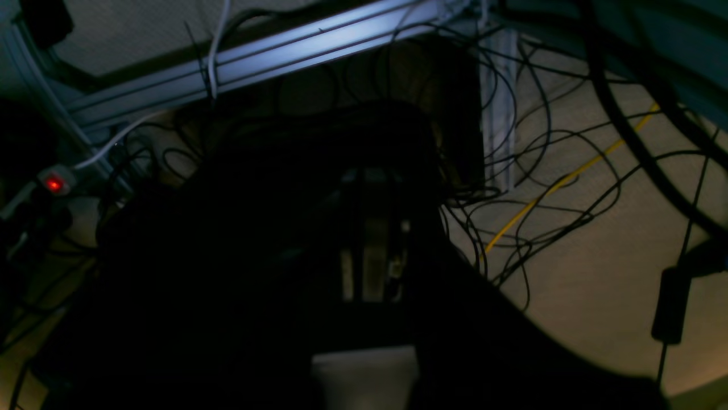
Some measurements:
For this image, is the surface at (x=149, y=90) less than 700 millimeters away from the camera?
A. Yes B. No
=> A
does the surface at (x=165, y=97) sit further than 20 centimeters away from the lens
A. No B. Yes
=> B
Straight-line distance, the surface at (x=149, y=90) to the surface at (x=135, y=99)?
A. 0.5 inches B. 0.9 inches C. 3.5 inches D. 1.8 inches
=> B
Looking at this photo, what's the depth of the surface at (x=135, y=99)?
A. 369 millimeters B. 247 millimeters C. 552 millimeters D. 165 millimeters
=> A
